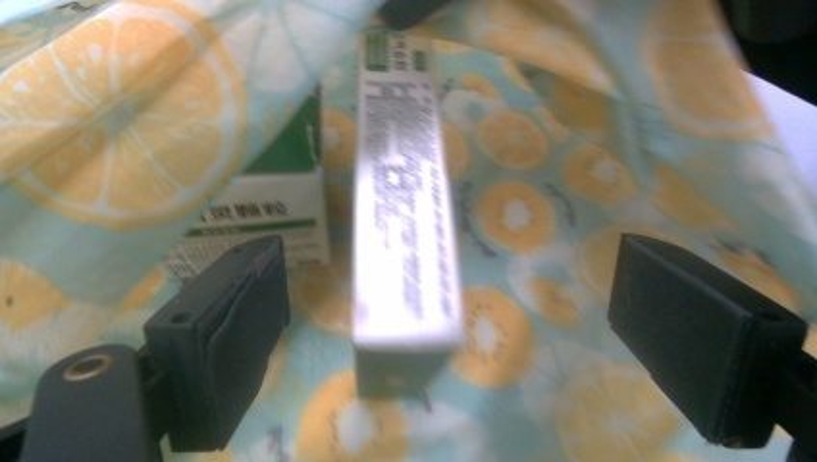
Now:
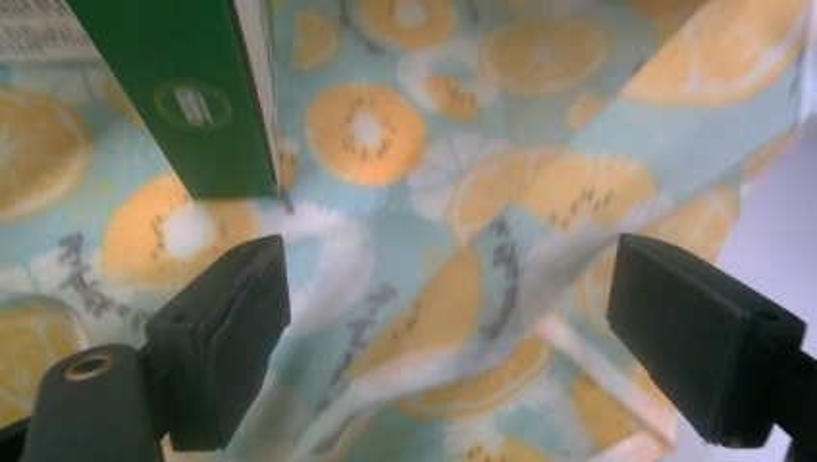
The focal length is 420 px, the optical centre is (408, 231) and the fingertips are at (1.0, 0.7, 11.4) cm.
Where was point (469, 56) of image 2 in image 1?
[568, 261]
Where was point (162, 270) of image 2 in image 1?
[338, 460]
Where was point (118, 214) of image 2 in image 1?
[305, 408]
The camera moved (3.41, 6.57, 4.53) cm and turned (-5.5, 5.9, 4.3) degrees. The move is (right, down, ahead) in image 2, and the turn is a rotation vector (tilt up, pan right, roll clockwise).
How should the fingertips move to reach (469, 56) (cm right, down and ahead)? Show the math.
Same point in image 1: (568, 261)
Lens distortion: small
Without the rotation = (568, 261) rotated by (5.5, -5.9, -4.3) degrees = (520, 210)
Parallax in y = 210 - 56 = 154 px
Pixels from centre = 210 - 231 = -21 px
Depth = (focal length * move down - pixels from centre * move ahead) / parallax = (420 * 6.57 - (-21) * 4.53) / 154 = (2759.4 - (-95.13)) / 154 = 2854.53 / 154 = 18.5 cm
Right of the camera = (x - centre x) * depth / focal length = (469 - 408) * 18.5 / 420 = 2.7 cm
Down from the camera = (y - centre y) * depth / focal length = (56 - 231) * 18.5 / 420 = -7.7 cm
From the fingertips = (right, down, depth) - fingertips = (2.7, -7.7, 18.5) - (1.0, 0.7, 11.4) = (1.7, -8.4, 7.1) cm
Is that point where the fingertips would close? no
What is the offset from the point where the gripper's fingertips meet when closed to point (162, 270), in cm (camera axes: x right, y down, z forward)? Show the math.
Same point in image 1: (338, 460)
Lens distortion: small
Without the rotation = (338, 460) rotated by (5.5, -5.9, -4.3) degrees = (313, 420)
Parallax in x = 313 - 162 = 151 px
Pixels from centre = 313 - 408 = -95 px
Depth = (focal length * move right - pixels from centre * move ahead) / parallax = (420 * 3.41 - (-95) * 4.53) / 151 = (1432.2 - (-430.35)) / 151 = 1862.55 / 151 = 12.3 cm
Right of the camera = (x - centre x) * depth / focal length = (162 - 408) * 12.3 / 420 = -7.2 cm
Down from the camera = (y - centre y) * depth / focal length = (270 - 231) * 12.3 / 420 = 1.1 cm
From the fingertips = (right, down, depth) - fingertips = (-7.2, 1.1, 12.3) - (1.0, 0.7, 11.4) = (-8.2, 0.4, 0.9) cm
Is that point where the fingertips would close? no
